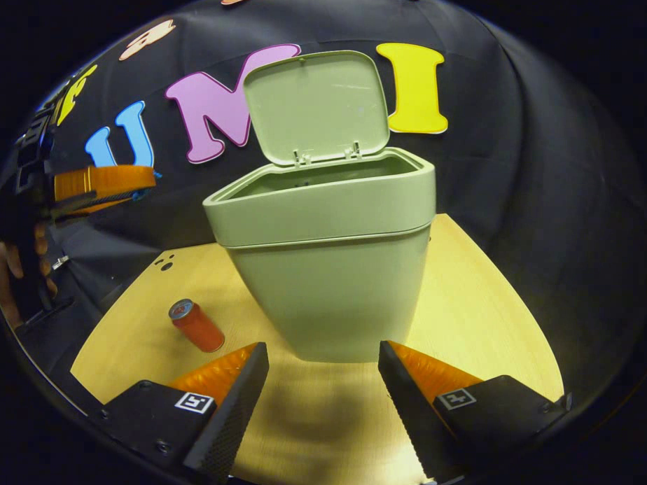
**Question:** Tell me the distance between the bin seen at (330, 273) and point (413, 237). Roughly is fine. Spell it out.
**Answer:** eight centimetres

**Question:** Tell me the distance between the red pop can seen at (197, 325) and point (458, 376). Roughly is fine. Spell it out.
**Answer:** thirty-seven centimetres

**Question:** Tell me the distance between the wooden table seen at (487, 323) and point (232, 224). Roughly is fine. Spell it out.
**Answer:** forty-one centimetres

